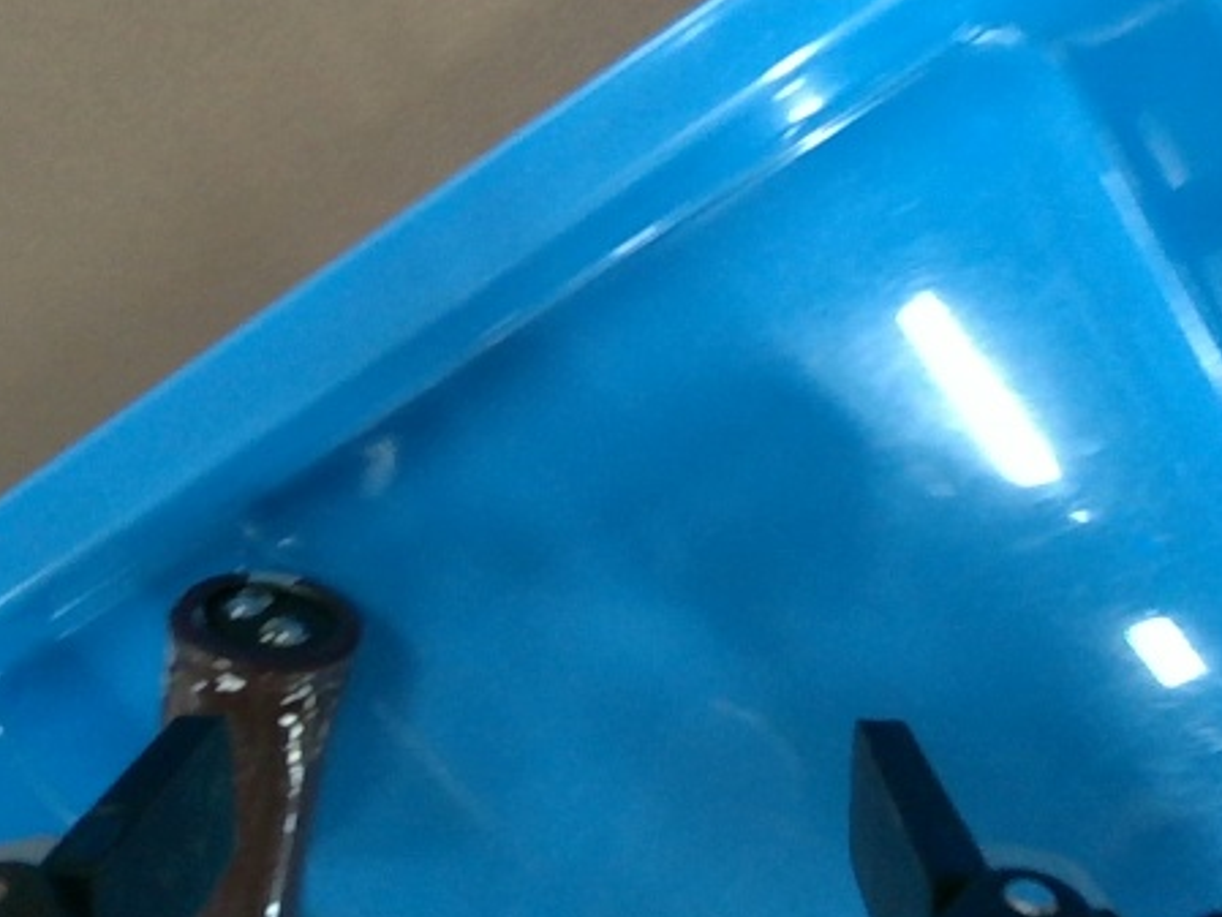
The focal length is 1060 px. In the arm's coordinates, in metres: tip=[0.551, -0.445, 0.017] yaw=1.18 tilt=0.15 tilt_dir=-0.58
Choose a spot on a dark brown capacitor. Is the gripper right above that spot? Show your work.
Dark brown capacitor: at (262, 760)
Where the gripper would land: (551, 705)
Error right in the picture ≈ -0.042 m
Error up in the picture ≈ 0.005 m (measured parallel to the ground, though from here the point appears below the landing spot)
Picture right, in the arm's axes = (cos(yaw), sin(yaw)) = (cos(1.18), sin(1.18)) = (0.381, 0.925)
Picture up, in the arm's axes = (-sin(yaw), cos(yaw)) = (-0.925, 0.381)
Move = error right × picture right + error up × picture up = -0.042 × (0.381, 0.925) + 0.005 × (-0.925, 0.381) = (-0.021, -0.037) m
Goal = tip + move = (0.551, -0.445) + (-0.021, -0.037) = (0.530, -0.482) m
Length of the move = √((-0.021)² + (-0.037)²) = 0.043 m
Lined up (within 0.02 m)? 0.043 ≥ 0.02, so no
